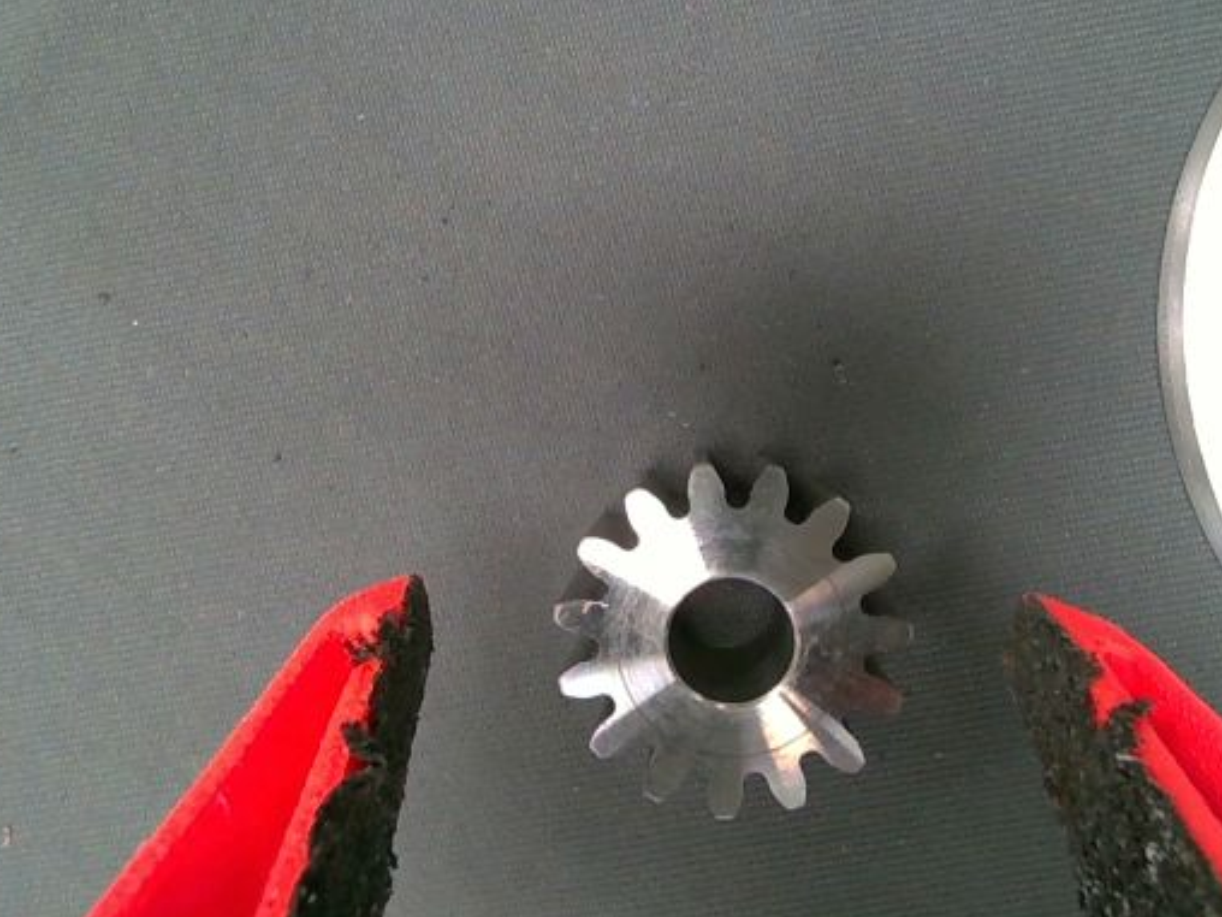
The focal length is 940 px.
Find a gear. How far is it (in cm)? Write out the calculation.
Position in the image: (732, 634)
Edges: (704, 464), (754, 773)
Size in pixels = √((754 − 704)² + (773 − 464)²) = 313 px
Actual size ≈ 3.6 cm
Distance from the camera = focal length × actual size ÷ size in pixels = 940 × 3.6 ÷ 313 = 10.8 cm
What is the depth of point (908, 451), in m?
0.129
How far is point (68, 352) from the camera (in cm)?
13.6
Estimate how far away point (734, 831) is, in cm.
13.0
